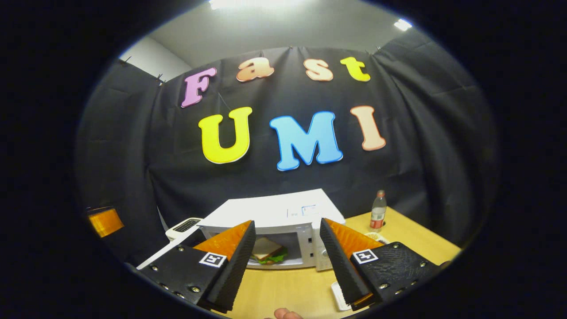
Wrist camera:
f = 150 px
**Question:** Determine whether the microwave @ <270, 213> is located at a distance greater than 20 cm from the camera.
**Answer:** yes

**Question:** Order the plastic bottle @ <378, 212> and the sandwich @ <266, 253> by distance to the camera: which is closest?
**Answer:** sandwich

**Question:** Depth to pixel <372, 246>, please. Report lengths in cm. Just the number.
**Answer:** 7

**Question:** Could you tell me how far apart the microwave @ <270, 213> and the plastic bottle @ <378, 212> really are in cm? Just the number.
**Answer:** 43

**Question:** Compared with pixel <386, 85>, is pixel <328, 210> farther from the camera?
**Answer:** no

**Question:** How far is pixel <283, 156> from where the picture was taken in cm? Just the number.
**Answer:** 73

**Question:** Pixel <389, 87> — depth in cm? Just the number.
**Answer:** 67

